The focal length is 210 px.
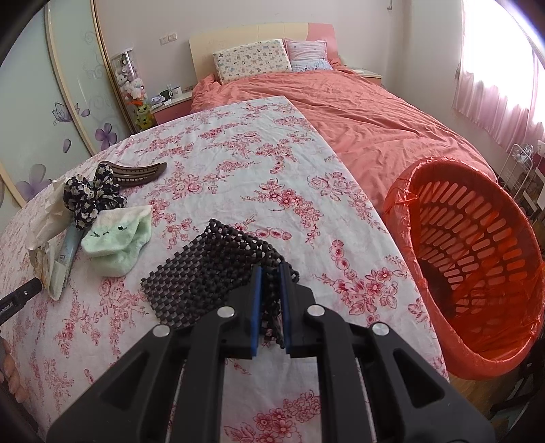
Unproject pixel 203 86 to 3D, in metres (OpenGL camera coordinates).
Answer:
(-0.558, 1.130, -1.409)

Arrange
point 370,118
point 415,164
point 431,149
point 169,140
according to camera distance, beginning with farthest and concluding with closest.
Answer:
point 370,118
point 431,149
point 169,140
point 415,164

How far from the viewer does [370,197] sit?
49.8 cm

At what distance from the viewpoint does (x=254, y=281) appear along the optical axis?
0.316 ft

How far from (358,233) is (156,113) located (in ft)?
6.589

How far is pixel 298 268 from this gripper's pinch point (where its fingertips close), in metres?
0.018

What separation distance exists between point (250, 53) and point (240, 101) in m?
0.836

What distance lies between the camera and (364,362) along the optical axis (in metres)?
0.057

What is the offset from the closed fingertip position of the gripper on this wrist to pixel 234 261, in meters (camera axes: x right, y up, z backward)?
(-0.025, 0.012, -0.002)

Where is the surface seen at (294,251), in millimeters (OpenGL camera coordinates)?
(16, -20, -141)

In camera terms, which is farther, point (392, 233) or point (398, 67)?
point (398, 67)

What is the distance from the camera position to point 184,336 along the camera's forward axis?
6.4 cm

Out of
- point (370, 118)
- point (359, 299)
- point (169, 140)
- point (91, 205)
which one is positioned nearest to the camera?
point (359, 299)

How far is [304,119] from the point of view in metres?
0.274

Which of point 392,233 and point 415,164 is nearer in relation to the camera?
point 392,233

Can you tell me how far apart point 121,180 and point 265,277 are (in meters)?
0.225

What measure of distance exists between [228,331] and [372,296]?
0.091 meters

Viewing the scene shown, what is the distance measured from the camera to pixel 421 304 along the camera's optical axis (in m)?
0.104

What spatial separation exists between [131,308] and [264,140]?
0.223 m

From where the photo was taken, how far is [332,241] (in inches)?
5.62

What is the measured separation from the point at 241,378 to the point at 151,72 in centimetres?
239.1

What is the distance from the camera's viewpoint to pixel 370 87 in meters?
1.232

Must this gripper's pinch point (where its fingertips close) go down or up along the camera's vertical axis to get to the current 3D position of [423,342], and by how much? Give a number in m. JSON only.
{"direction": "down", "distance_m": 0.037}

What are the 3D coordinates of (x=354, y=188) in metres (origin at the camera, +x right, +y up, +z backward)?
(0.074, 0.030, -0.174)

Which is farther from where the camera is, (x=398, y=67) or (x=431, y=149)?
(x=398, y=67)

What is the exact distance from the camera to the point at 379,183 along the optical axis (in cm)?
52.0

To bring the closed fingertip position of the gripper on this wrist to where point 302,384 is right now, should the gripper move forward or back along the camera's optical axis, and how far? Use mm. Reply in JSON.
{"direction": "back", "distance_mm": 42}
